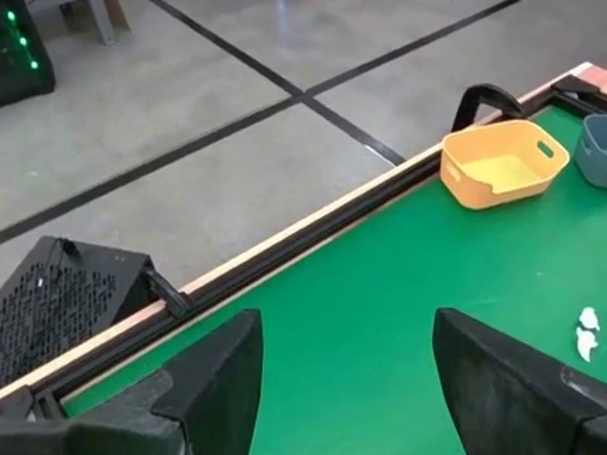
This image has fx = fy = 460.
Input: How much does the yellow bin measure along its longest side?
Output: 174mm.
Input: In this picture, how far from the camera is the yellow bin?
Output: 682mm.
